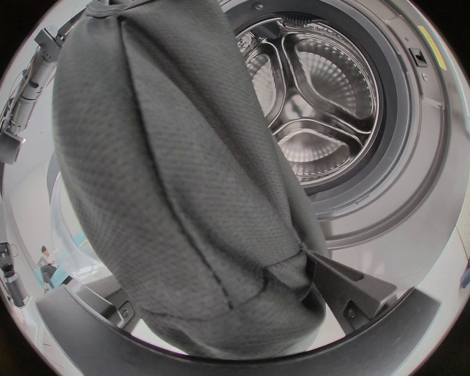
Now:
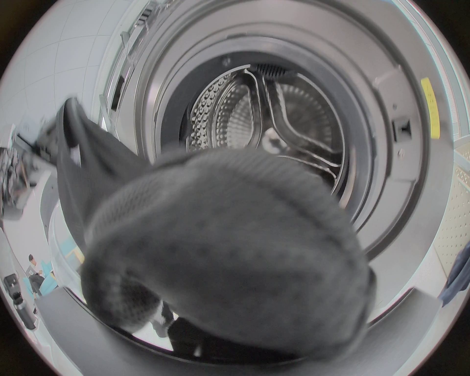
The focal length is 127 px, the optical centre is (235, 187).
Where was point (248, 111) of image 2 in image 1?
[269, 81]
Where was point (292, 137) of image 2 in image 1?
[318, 100]
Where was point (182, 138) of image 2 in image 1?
hidden
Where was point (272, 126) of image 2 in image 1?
[296, 91]
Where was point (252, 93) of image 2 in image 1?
[273, 60]
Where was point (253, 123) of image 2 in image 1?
[275, 90]
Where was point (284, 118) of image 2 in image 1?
[308, 82]
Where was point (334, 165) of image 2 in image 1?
[360, 131]
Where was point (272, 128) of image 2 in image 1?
[296, 93]
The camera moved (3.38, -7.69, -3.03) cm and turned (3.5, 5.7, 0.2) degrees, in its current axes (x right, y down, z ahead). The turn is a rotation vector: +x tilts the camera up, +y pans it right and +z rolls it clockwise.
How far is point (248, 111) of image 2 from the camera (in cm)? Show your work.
Match in image 1: (269, 81)
Lens distortion: too large to triangulate
Estimated depth ≈ 38.5 cm
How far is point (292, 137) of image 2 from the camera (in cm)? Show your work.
Match in image 1: (318, 100)
Lens distortion: too large to triangulate
Estimated depth ≈ 35.3 cm
